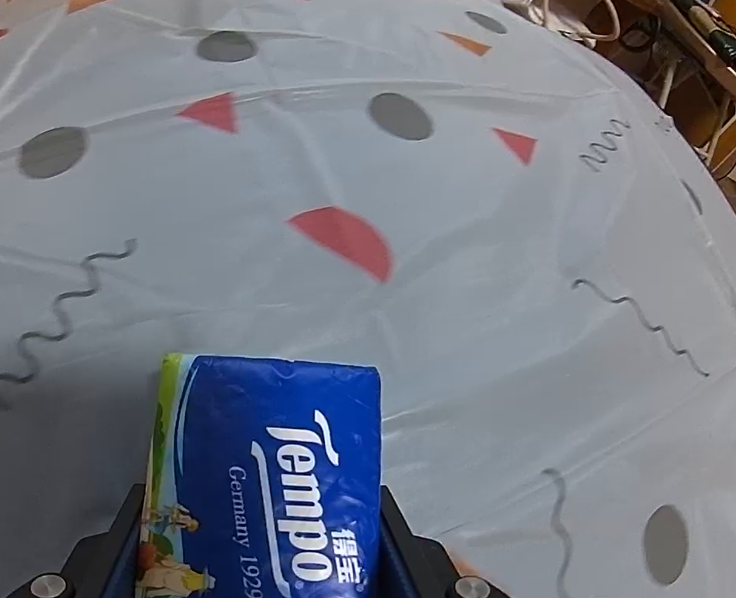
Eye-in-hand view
the point at x=560, y=65 depth value (inches): 12
estimated depth of the tablecloth @ x=270, y=140 (inches): 7
more remote of the blue Tempo tissue pack @ x=270, y=510 and the point at x=440, y=423: point at x=440, y=423
the point at x=509, y=182 camera range (inches): 8
camera distance difference the point at x=534, y=19 vs the point at x=72, y=69 (inches): 19
d(the tablecloth @ x=270, y=140, the blue Tempo tissue pack @ x=270, y=510) (inches): 6
depth to the point at x=586, y=424 (inches): 6
